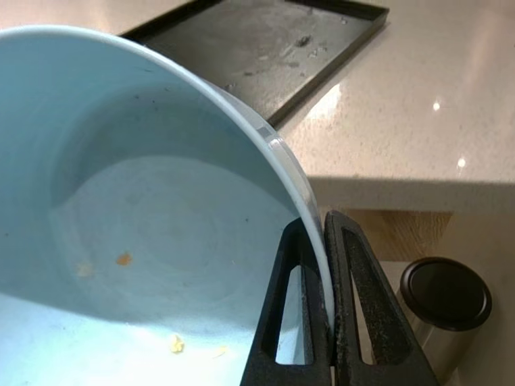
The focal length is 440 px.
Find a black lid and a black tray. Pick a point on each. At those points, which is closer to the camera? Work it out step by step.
Black lid: pixel (445, 291), depth: about 98.3 cm
Black tray: pixel (265, 48), depth: about 54.4 cm
Compare the depths: 54.4 < 98.3
Closer: black tray
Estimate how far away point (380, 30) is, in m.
0.606
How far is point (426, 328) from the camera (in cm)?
93.3
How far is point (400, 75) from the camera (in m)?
0.524
